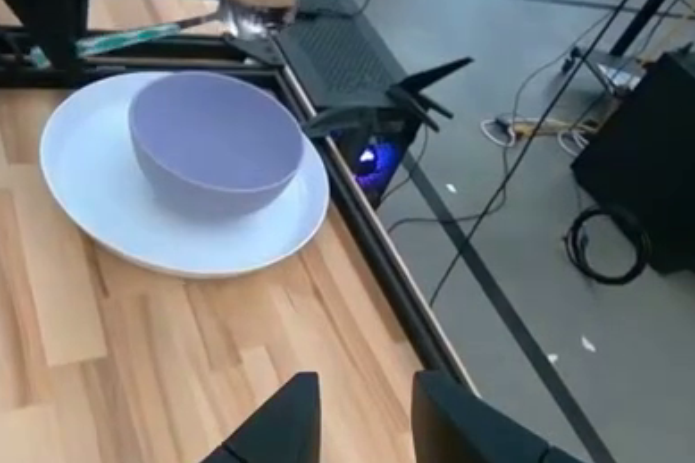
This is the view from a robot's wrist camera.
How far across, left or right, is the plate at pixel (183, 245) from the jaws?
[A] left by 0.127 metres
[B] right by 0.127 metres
A
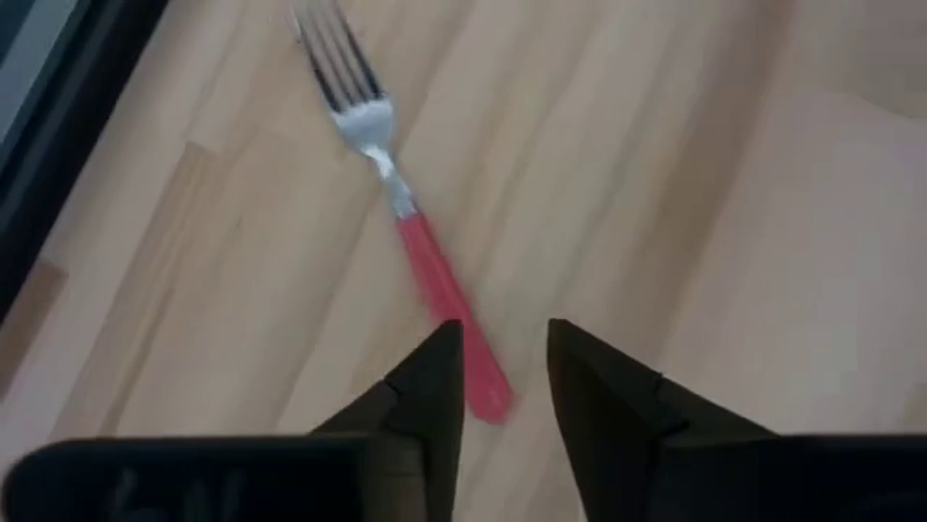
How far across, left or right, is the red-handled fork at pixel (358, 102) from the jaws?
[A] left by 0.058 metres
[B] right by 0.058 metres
A
